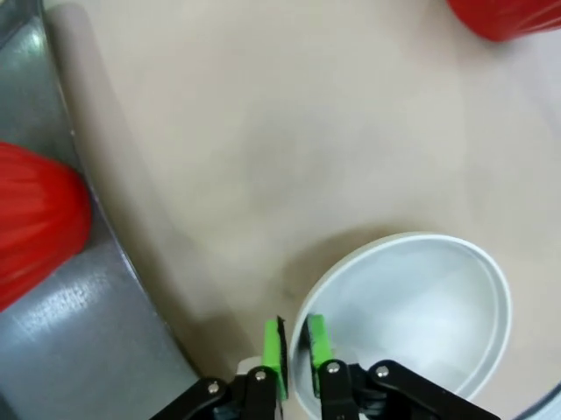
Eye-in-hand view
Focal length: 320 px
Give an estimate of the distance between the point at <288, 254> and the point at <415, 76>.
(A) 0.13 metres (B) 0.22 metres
A
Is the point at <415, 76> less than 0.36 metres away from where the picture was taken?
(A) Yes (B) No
A
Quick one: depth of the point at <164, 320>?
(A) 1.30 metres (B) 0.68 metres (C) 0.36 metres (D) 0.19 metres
D
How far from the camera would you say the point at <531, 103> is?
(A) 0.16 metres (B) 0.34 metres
A
